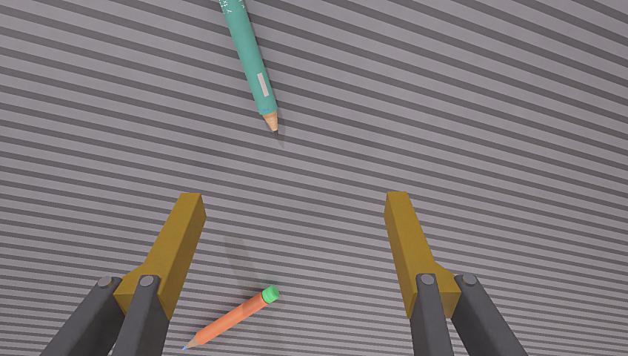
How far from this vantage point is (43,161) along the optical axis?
18.1 cm

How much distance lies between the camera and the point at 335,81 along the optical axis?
0.177m

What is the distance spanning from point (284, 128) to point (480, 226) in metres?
0.147

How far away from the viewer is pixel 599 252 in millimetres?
262

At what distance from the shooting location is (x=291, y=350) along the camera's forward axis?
0.282m

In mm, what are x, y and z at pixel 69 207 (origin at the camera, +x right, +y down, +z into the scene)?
(-135, 16, 196)

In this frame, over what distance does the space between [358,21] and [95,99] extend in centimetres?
12.9

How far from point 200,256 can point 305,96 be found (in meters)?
0.121

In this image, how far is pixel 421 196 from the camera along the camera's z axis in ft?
0.717

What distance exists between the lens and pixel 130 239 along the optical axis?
0.211 meters

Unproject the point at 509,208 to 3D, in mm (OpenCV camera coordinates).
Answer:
(127, 19, 231)

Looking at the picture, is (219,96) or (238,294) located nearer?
(219,96)

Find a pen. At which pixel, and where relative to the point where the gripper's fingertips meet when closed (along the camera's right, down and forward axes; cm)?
[234,317], offset (-4.5, 8.1, 6.7)

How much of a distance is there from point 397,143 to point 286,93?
0.068 metres

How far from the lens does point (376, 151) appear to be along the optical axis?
0.653ft

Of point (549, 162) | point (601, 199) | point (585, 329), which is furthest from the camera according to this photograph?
point (585, 329)

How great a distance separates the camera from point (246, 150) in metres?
0.190

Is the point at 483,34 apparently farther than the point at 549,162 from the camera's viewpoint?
No
